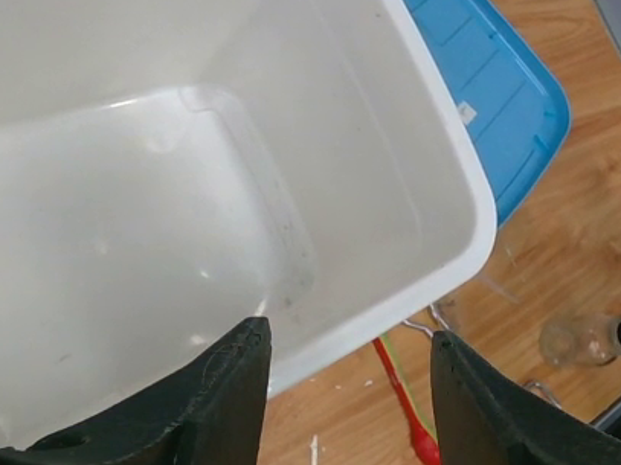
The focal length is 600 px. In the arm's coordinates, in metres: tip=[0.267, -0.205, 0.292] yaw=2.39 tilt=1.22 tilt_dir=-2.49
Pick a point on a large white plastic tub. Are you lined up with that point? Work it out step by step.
Large white plastic tub: pixel (156, 119)
Where the gripper would land, going straight down: (170, 405)
Error right in the picture ≈ -0.034 m
Error up in the picture ≈ 0.201 m
Picture right, in the arm's axes = (cos(yaw), sin(yaw)) = (cos(2.39), sin(2.39)) = (-0.731, 0.683)
Picture up, in the arm's axes = (-sin(yaw), cos(yaw)) = (-0.683, -0.731)
Move = error right × picture right + error up × picture up = -0.034 × (-0.731, 0.683) + 0.201 × (-0.683, -0.731) = (-0.112, -0.170) m
Target = tip + move = (0.267, -0.205) + (-0.112, -0.170) = (0.155, -0.375) m
Distance to move = √((-0.112)² + (-0.170)²) = 0.204 m
Lined up (within 0.02 m)? 0.204 ≥ 0.02, so no
